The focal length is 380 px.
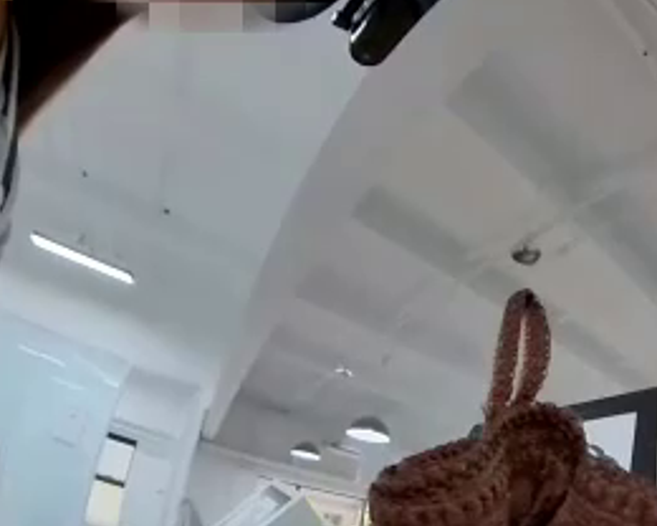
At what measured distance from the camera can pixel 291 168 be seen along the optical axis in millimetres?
3844

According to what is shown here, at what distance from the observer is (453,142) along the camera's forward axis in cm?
293.6

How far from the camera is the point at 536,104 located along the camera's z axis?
239.2 cm

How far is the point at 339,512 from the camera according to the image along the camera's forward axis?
24.440 ft

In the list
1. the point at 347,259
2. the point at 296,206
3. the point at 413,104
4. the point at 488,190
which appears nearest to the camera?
the point at 413,104

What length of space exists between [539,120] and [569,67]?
0.44 m

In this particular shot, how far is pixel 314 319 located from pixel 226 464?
4411 mm

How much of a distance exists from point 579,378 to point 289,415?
20.045 feet

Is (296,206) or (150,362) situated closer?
(296,206)

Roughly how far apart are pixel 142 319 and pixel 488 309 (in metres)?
5.14

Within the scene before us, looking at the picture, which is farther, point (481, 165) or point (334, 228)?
point (481, 165)

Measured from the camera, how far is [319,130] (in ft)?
11.27

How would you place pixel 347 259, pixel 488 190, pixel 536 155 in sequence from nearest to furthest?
pixel 536 155 → pixel 488 190 → pixel 347 259

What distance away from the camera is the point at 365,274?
4559 millimetres

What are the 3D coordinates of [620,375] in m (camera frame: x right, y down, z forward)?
(4.178, 1.436, 4.301)

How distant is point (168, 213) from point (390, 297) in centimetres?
279.7

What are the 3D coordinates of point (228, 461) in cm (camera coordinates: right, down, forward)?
(-233.6, 390.8, 771.0)

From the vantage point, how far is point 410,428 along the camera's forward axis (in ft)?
24.88

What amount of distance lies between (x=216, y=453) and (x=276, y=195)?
19.642ft

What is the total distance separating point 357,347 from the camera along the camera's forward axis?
19.108ft

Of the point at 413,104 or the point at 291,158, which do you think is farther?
the point at 291,158

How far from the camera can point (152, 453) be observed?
7.42m

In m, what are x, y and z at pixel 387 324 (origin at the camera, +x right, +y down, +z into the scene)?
(0.771, 0.813, 5.197)
